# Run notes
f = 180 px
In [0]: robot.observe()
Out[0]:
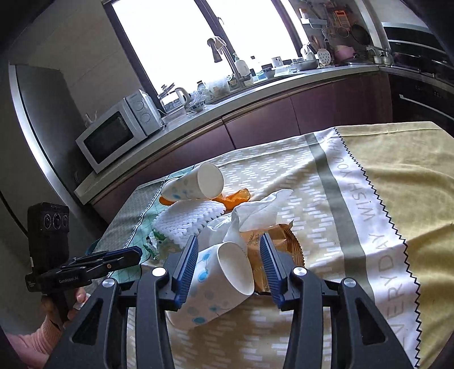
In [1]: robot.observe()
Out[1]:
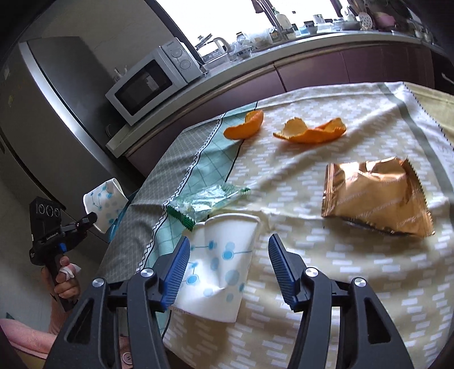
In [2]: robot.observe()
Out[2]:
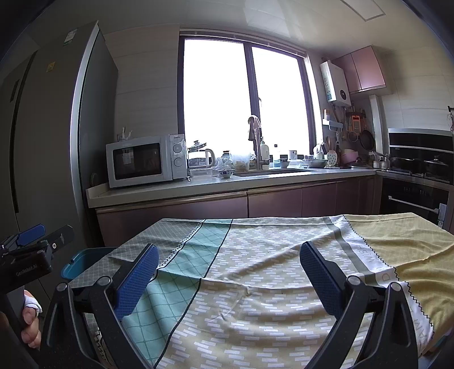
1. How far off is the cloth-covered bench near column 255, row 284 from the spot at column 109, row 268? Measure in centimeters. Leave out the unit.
29.1
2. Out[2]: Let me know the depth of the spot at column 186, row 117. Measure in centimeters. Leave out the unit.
133.5
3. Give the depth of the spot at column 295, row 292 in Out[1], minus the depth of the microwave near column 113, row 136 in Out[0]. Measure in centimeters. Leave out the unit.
-65.0
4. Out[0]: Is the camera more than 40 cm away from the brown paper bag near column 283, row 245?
no
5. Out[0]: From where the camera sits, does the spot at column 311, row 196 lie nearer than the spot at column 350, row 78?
yes
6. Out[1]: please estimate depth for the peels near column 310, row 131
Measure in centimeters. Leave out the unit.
18.6
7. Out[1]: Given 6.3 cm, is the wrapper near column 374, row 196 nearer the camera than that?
no
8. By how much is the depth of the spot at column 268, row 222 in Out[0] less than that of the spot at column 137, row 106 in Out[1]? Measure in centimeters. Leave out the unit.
52.2
